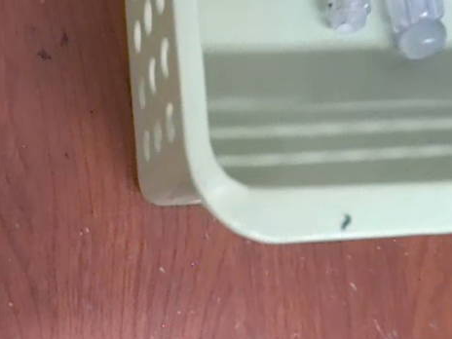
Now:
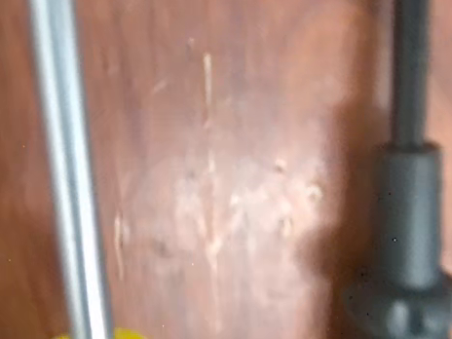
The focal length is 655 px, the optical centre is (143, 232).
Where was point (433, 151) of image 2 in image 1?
out of view
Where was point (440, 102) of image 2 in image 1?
out of view
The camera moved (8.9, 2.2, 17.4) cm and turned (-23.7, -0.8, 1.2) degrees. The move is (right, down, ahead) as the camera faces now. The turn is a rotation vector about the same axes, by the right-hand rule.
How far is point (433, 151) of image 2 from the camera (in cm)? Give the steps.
Same point in image 1: out of view, so can't triangulate
Depth by eye ≈ 8.5 cm
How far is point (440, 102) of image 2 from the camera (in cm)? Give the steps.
Same point in image 1: out of view, so can't triangulate
Depth by eye ≈ 9.2 cm
